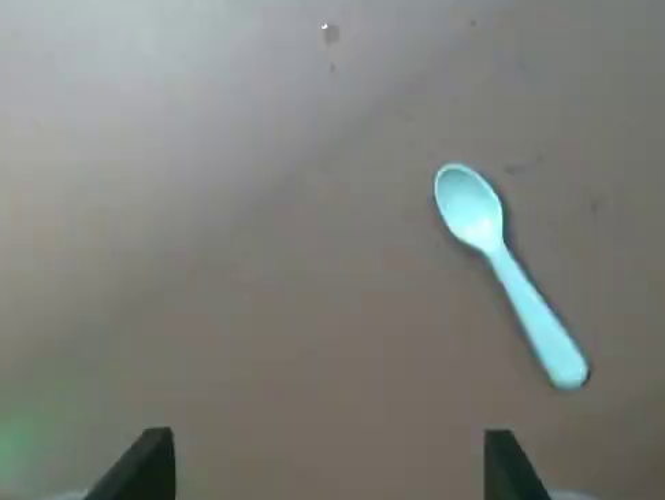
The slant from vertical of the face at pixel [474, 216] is 87 deg.
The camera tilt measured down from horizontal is 69 deg.
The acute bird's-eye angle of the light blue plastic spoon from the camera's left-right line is 54 deg.
